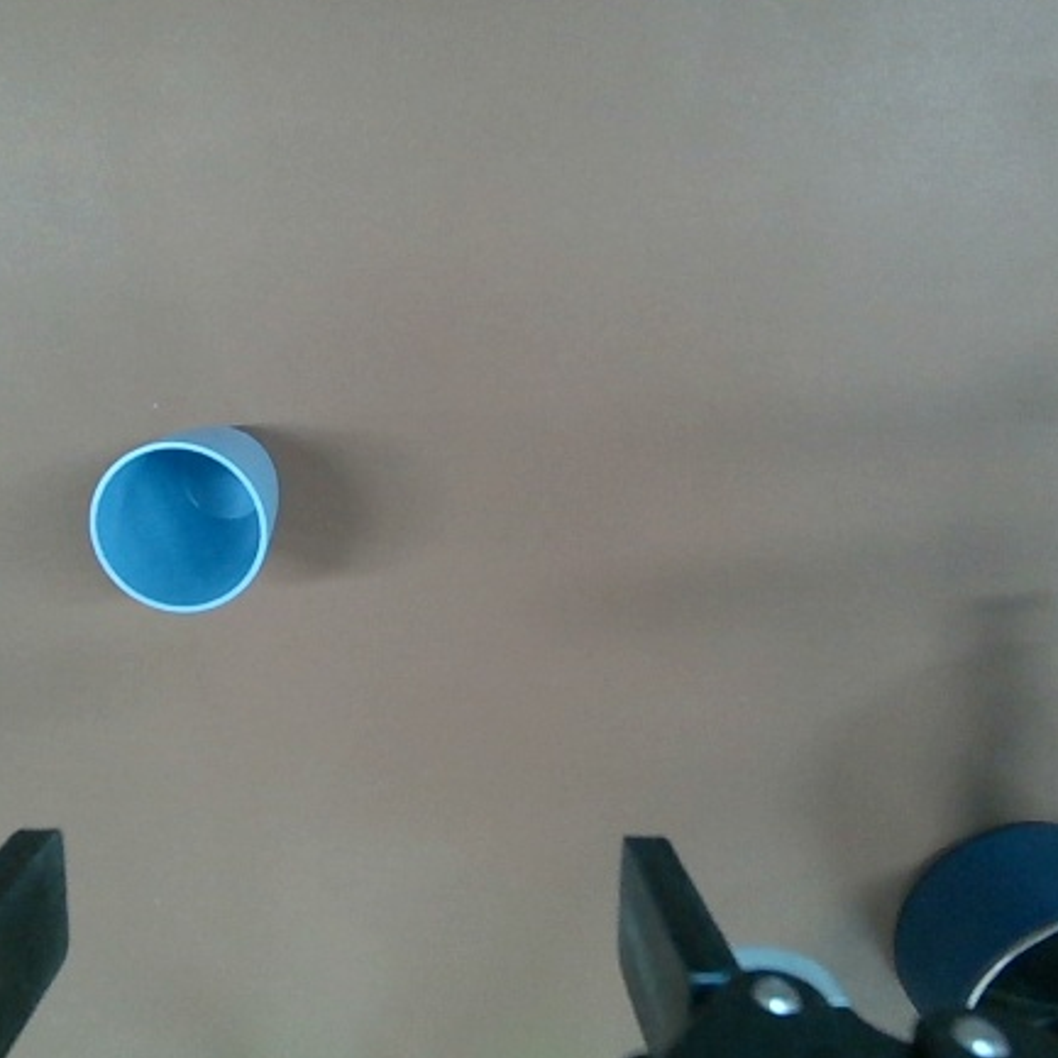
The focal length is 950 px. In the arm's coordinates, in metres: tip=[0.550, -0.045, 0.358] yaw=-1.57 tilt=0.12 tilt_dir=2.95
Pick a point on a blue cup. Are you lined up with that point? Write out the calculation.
Blue cup: pixel (182, 516)
Going straight down, the gripper lands at: (402, 468)
Error right in the picture ≈ -0.119 m
Error up in the picture ≈ -0.022 m
Picture right, in the arm's axes = (cos(yaw), sin(yaw)) = (cos(-1.57), sin(-1.57)) = (0.001, -1.000)
Picture up, in the arm's axes = (-sin(yaw), cos(yaw)) = (1.000, 0.001)
Move = error right * picture right + error up * picture up = -0.119 * (0.001, -1.000) + (-0.022) * (1.000, 0.001) = (-0.022, 0.119) m
New position = tip + move = (0.550, -0.045) + (-0.022, 0.119) = (0.528, 0.074) m
Length of the move = sqrt((-0.022)^2 + 0.119^2) = 0.121 m
Lined up (within 0.02 m)? 0.121 >= 0.02, so no
